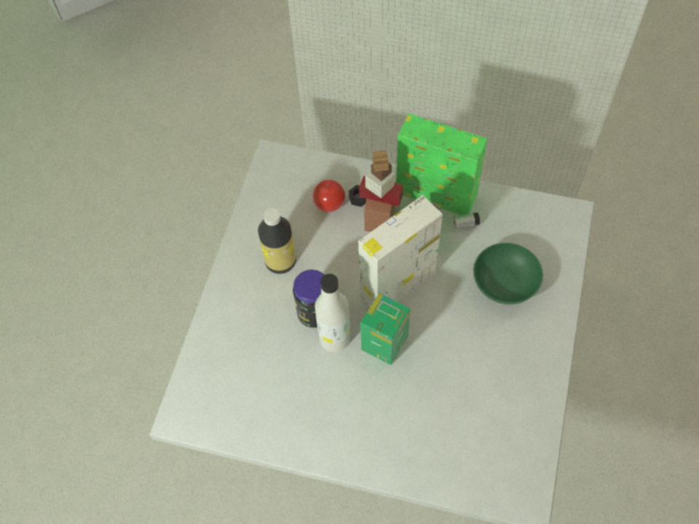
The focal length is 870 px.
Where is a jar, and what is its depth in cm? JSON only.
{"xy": [307, 295], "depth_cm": 157.5}
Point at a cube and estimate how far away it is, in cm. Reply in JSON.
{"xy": [379, 185], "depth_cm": 164.6}
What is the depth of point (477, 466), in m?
1.533
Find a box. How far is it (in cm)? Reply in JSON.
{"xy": [440, 164], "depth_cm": 167.1}
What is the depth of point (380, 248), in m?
1.503
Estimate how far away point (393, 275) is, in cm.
158.7
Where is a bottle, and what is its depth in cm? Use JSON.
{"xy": [333, 315], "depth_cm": 152.0}
